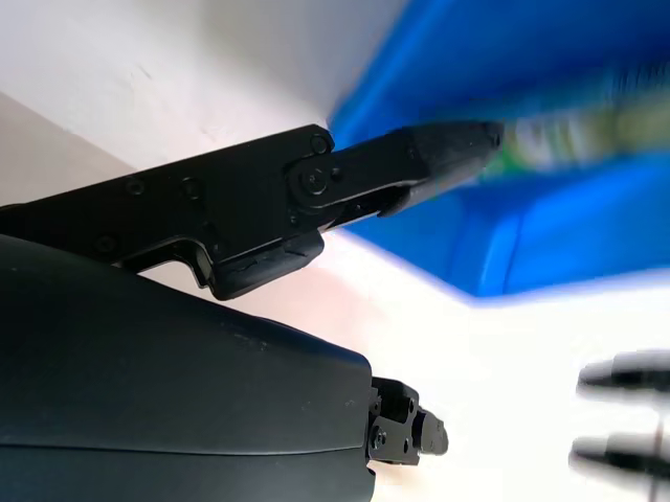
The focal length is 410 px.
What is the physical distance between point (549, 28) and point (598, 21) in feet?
0.063

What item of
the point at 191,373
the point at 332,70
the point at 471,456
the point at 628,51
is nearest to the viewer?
the point at 191,373

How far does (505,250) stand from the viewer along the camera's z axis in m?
0.297

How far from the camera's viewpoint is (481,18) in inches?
7.46

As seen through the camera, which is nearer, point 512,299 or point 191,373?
point 191,373

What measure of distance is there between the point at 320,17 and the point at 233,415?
221mm

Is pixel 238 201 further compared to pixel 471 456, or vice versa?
pixel 471 456

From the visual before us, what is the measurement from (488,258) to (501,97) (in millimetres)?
124

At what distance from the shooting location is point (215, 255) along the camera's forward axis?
77 millimetres

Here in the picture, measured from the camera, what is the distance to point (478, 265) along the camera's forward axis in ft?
1.011

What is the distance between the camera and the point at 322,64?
0.832 ft

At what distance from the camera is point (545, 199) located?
272 millimetres

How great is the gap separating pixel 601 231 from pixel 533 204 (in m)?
0.057

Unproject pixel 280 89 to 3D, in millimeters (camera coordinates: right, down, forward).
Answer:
(-44, -113, 284)

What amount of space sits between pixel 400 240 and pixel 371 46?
127 mm

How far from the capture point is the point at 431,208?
1.011 feet

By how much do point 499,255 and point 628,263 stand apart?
9.6cm

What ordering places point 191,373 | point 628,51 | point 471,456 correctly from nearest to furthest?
point 191,373
point 628,51
point 471,456

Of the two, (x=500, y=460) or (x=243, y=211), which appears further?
(x=500, y=460)

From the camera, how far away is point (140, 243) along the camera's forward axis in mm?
72

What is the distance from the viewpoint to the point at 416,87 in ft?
0.779

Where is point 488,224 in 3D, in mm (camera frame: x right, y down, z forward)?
(110, -21, 313)

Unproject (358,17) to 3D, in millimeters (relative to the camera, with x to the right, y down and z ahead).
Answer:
(8, -125, 217)
